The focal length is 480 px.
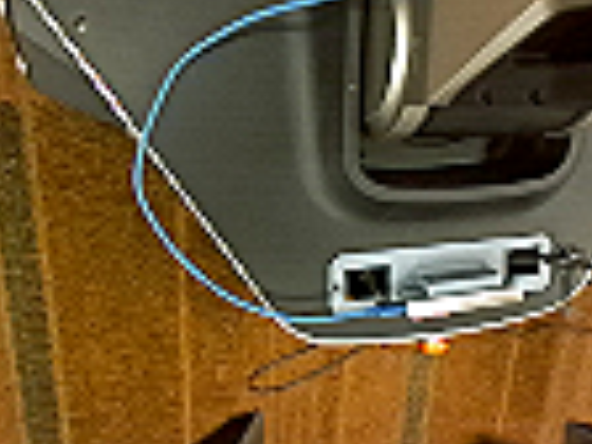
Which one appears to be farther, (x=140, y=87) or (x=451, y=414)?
(x=451, y=414)

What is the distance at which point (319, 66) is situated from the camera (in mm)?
344

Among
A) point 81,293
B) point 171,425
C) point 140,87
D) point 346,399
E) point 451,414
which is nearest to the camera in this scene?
point 140,87

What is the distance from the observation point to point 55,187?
65.5cm

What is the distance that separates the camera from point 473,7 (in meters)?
0.238

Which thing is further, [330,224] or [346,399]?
[346,399]

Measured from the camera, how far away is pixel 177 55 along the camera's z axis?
0.337 meters

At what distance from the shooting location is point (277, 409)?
84.4cm

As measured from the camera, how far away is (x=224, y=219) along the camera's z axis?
1.207ft

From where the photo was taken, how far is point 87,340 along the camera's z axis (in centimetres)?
72.7

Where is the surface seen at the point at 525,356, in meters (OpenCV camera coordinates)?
(0.476, 0.280, 0.960)

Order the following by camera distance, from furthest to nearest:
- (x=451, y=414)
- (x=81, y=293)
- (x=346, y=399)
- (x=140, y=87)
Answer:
1. (x=451, y=414)
2. (x=346, y=399)
3. (x=81, y=293)
4. (x=140, y=87)

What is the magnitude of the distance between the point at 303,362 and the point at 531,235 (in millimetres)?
491

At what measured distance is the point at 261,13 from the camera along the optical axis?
0.311m

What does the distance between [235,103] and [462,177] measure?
207 millimetres

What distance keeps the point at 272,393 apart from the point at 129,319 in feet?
0.902

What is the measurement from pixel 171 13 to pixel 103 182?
385 millimetres

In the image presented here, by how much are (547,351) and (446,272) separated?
2.362 feet

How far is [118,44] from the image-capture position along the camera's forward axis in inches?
12.98

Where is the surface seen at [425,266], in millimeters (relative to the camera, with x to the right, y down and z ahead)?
(113, 39, 412)

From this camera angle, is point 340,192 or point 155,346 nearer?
point 340,192

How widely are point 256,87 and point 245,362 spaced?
1.841 ft

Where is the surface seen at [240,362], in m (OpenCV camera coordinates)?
(-0.091, 0.232, 0.797)
